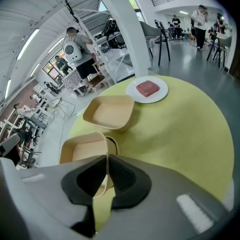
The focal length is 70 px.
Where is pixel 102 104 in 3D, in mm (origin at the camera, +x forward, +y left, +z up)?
(282, 72, 65)

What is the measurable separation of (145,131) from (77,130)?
0.879ft

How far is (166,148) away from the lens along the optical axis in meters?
0.151

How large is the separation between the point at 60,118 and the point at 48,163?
147.7cm

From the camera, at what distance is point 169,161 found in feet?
0.442

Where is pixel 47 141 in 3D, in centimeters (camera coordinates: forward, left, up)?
(152.4, 229.5, -72.5)

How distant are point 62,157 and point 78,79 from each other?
220.1 cm

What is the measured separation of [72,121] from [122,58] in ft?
5.864

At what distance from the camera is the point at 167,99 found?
0.685 feet

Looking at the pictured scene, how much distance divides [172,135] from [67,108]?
260.9 cm

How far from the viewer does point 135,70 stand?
3.850 feet

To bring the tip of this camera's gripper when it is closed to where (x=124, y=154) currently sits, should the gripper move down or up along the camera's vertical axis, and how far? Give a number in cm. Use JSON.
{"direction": "down", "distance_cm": 3.8}

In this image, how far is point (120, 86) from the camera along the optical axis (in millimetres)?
315

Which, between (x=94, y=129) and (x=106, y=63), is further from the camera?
(x=106, y=63)

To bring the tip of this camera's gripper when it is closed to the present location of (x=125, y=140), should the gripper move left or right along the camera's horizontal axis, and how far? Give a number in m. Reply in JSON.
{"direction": "right", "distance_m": 0.039}

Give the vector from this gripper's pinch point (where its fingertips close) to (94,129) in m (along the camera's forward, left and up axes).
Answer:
(0.140, 0.067, 0.019)

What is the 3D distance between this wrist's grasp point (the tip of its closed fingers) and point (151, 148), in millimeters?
118

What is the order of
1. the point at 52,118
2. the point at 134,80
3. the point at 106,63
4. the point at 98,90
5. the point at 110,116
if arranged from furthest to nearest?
1. the point at 52,118
2. the point at 98,90
3. the point at 106,63
4. the point at 134,80
5. the point at 110,116

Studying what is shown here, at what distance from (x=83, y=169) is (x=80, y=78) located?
2.361 metres

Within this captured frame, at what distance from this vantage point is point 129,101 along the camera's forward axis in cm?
22.2

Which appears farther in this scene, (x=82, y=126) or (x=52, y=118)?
(x=52, y=118)

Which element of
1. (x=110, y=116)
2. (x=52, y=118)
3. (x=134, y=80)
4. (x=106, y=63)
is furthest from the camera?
(x=52, y=118)

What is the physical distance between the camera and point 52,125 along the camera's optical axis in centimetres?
186.3

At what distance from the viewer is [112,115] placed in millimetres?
244

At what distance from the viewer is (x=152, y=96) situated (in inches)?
8.87

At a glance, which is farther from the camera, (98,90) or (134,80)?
(98,90)

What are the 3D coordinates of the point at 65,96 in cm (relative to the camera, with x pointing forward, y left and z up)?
(264.3, 253.0, 111.4)
